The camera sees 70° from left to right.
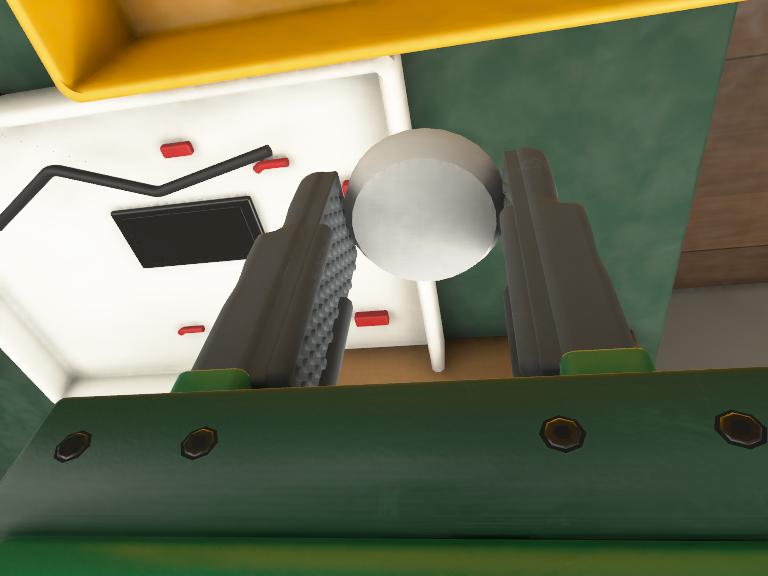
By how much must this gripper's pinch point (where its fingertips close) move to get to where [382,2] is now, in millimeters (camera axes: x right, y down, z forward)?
(-13, -214, 301)

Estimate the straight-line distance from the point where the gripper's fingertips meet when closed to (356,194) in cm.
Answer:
2.1

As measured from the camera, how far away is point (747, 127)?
50.65 inches

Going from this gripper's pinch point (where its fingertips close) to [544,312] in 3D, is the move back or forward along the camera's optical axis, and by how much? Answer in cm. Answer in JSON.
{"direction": "back", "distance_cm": 6.2}

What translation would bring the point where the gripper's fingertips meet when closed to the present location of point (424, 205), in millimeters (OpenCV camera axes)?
(-1, 2, -12)

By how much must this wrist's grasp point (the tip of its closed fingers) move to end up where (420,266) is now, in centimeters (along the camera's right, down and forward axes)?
(-0.1, 1.7, 0.1)

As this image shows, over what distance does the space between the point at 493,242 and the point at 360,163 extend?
0.04 meters

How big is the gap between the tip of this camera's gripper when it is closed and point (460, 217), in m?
0.01

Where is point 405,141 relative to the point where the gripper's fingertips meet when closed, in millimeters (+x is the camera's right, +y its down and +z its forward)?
(-6, -13, -17)

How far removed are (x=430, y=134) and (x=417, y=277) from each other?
40 mm

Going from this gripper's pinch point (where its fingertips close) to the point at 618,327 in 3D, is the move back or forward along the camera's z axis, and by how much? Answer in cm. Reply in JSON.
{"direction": "back", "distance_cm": 6.8}

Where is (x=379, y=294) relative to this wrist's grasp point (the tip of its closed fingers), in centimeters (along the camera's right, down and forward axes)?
(-1.7, 3.1, 55.4)

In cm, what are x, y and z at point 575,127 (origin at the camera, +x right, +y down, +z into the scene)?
(19.1, -16.0, 54.3)

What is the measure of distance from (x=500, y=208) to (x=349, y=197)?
4.0 centimetres

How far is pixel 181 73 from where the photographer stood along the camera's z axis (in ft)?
1.34

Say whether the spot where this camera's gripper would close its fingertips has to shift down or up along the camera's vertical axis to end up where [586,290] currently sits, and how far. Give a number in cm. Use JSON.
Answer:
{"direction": "down", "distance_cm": 2.3}

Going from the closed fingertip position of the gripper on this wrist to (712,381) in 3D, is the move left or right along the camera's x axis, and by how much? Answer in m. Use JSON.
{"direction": "right", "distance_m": 0.026}

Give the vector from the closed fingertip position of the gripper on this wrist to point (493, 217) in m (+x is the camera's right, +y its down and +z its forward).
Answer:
(0.017, 0.005, -0.011)

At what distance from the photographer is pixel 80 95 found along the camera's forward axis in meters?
0.42

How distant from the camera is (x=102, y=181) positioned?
54.9 centimetres
